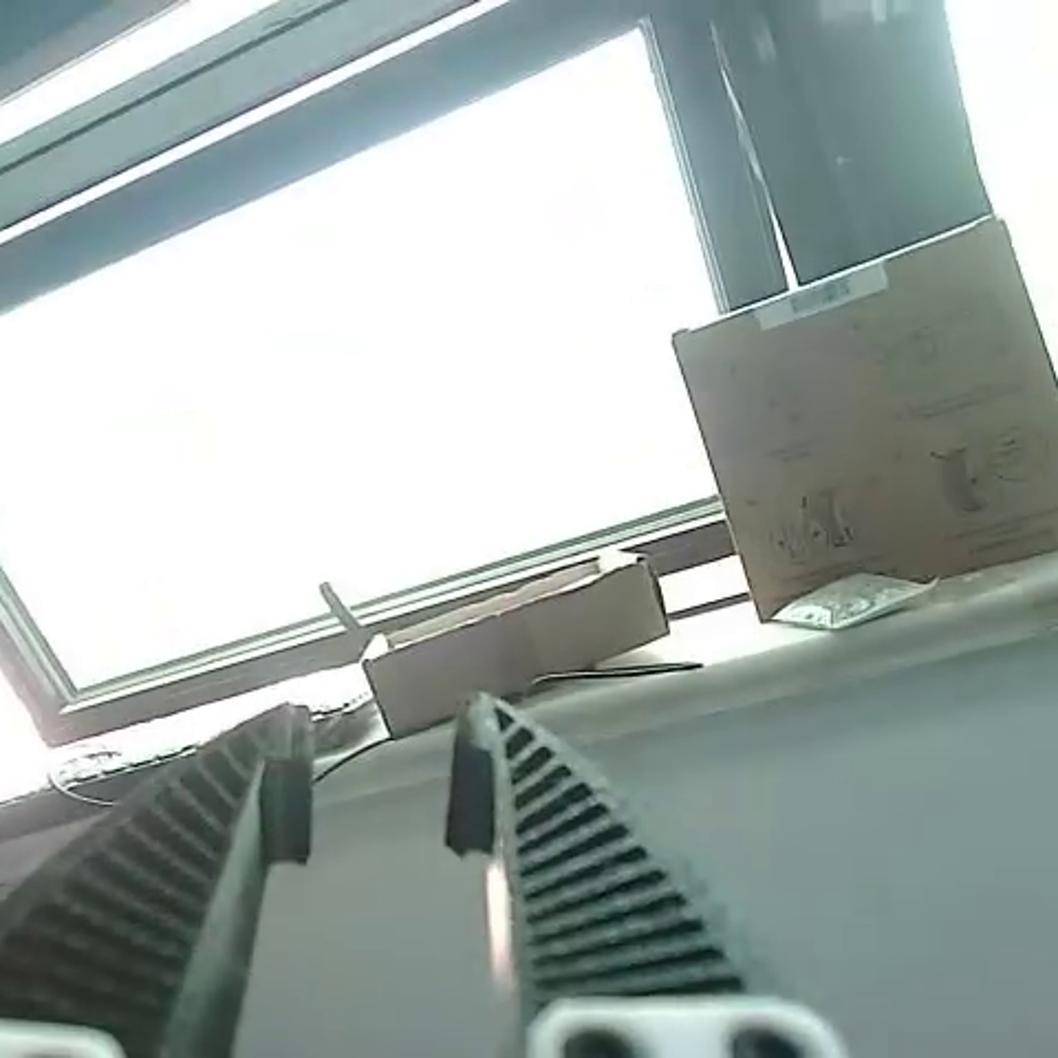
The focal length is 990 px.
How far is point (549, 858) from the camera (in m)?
0.096
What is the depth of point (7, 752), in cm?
103.5
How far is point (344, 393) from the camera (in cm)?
89.1
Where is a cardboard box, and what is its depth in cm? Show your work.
Pixel: (889, 439)
Endpoints: (833, 275), (934, 578)
Size in the image = √((934 - 833)² + (578 - 275)²) = 319 px
True size ≈ 18.4 cm
Depth = focal length · true size / size in the image = 990 · 18.4 / 319 = 57.1 cm
